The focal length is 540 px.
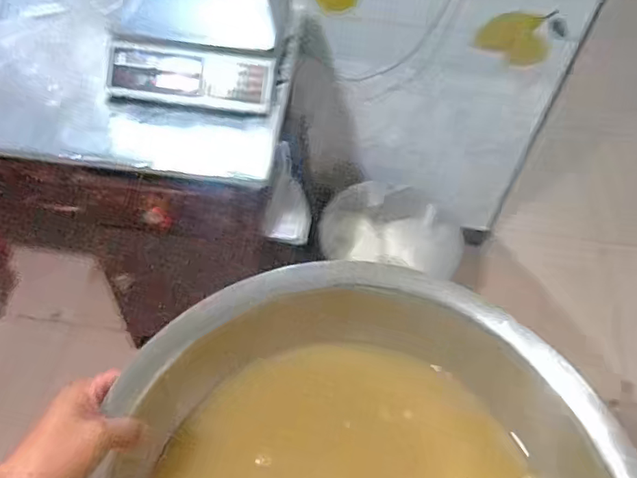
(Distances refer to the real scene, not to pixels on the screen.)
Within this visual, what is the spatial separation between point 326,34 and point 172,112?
1.637 ft

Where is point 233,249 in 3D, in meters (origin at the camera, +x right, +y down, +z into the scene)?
(-0.170, 0.021, 1.076)

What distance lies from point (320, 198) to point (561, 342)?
89.6 cm

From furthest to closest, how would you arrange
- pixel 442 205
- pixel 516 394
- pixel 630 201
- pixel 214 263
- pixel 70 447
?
pixel 630 201, pixel 442 205, pixel 214 263, pixel 516 394, pixel 70 447

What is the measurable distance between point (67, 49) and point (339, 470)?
101.6 centimetres

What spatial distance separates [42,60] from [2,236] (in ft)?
1.916

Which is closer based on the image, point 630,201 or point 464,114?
point 464,114

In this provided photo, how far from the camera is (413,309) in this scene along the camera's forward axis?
61.2 centimetres

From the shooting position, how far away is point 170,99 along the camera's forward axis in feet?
3.311

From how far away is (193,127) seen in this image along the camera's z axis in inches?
39.87

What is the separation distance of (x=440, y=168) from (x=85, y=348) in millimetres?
1210

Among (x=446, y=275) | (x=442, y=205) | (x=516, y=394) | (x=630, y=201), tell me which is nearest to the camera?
(x=516, y=394)

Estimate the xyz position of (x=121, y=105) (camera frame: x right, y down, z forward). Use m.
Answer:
(-0.378, -0.257, 1.009)

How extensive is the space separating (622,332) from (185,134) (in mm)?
1450

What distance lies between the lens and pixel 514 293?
1.792 meters

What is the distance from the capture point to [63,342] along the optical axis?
1.627 m

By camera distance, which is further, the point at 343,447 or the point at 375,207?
the point at 375,207

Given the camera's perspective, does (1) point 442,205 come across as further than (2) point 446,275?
Yes

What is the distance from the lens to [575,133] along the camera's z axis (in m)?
1.944

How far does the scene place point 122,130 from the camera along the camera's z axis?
39.82 inches

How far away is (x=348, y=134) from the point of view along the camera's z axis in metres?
1.488

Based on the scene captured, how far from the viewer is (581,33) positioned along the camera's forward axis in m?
1.255

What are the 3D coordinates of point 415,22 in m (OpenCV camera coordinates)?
(0.230, -0.515, 1.273)
